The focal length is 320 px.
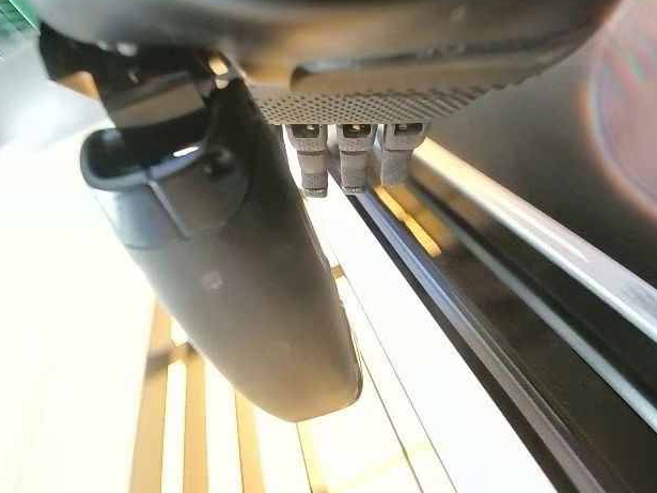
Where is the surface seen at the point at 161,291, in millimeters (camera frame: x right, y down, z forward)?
(-34, 9, 66)

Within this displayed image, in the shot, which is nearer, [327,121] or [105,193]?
[105,193]

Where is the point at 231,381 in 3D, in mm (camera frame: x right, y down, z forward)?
(-25, 35, 83)

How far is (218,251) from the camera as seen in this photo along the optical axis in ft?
0.194

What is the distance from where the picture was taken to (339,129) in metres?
0.134

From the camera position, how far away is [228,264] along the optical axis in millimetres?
61

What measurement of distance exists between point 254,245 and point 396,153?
0.100m

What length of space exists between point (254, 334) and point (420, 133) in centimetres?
9.9

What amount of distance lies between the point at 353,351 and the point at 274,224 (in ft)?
0.178

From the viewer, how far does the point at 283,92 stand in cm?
6.6

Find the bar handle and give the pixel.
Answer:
(563, 247)

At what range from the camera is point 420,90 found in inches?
2.53

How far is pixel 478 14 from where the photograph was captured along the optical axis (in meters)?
0.046

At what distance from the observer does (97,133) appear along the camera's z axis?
0.061 meters

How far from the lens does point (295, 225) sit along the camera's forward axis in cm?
6.7

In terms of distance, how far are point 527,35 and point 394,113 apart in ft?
0.106

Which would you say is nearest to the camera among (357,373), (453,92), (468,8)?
(468,8)

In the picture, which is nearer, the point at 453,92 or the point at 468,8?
the point at 468,8
